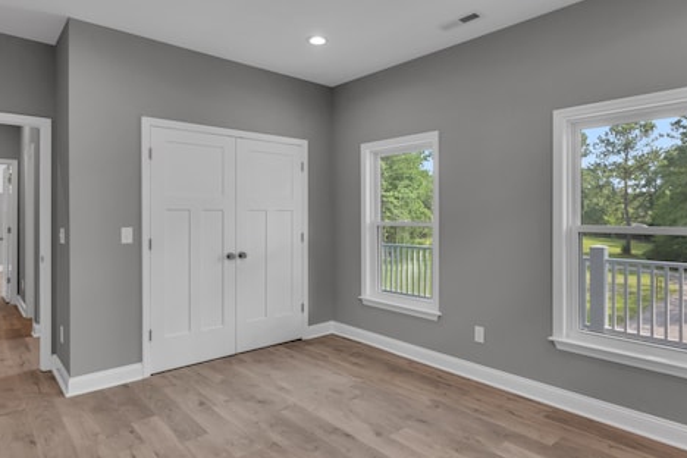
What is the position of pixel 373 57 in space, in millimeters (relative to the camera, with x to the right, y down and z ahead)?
(268, -1510, 3888)

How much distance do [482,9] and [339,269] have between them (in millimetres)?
2823

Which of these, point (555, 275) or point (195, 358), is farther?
point (195, 358)

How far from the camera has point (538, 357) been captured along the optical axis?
3.07 metres

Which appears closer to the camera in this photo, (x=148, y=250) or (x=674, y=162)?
(x=674, y=162)

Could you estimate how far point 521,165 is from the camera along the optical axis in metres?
3.13

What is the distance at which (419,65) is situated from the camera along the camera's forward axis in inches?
151

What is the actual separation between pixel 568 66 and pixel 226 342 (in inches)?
137

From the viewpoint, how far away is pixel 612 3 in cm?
265

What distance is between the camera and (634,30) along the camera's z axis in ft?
8.43

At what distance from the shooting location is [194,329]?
382 cm

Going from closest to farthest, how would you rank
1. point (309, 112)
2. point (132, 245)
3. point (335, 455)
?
point (335, 455) < point (132, 245) < point (309, 112)

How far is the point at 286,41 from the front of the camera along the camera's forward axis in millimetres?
3550

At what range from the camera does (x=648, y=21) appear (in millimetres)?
2512

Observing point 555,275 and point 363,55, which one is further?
point 363,55

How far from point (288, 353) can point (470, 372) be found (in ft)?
5.42

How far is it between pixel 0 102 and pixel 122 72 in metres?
0.93

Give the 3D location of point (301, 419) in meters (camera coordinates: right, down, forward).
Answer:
(-0.26, 1.19, 2.84)

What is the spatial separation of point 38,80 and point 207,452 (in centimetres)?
312

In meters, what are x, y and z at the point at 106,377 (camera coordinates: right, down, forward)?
(-1.75, 1.10, 3.36)

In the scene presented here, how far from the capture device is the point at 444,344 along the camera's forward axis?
370cm

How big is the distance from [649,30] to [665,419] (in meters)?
2.22

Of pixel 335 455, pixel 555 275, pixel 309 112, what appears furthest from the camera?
pixel 309 112
